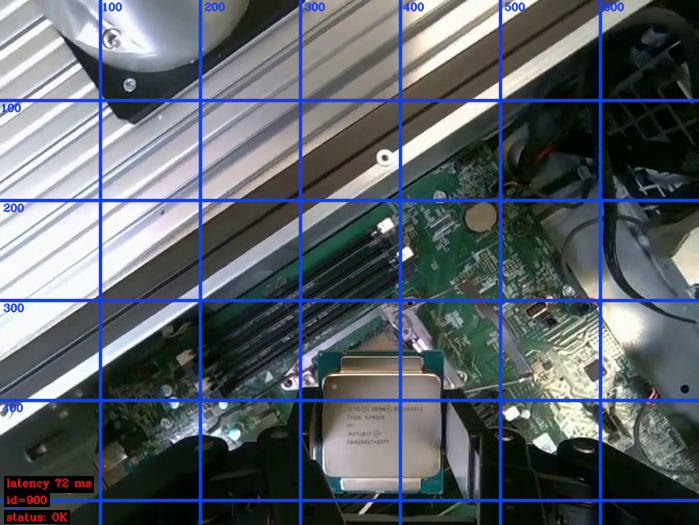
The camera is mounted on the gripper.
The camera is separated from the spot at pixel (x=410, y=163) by 5in.
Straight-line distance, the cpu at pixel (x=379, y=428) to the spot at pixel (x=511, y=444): 2in.
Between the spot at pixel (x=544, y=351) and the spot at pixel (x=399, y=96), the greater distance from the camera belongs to the spot at pixel (x=544, y=351).
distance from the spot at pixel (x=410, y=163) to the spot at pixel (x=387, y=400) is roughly 3in
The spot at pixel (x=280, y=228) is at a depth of 5in.
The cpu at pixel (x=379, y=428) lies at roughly 5in from the camera.
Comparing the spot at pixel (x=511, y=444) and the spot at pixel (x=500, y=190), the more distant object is the spot at pixel (x=500, y=190).
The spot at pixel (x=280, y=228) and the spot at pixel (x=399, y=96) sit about 2in from each other.
